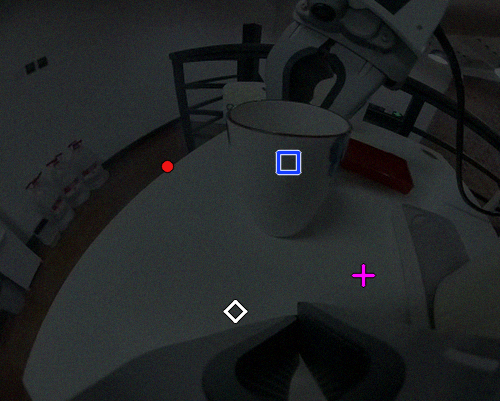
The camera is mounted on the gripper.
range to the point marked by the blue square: 8.6 centimeters
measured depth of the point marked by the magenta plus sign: 10.8 centimeters
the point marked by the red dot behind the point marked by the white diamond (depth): 159.2 centimeters
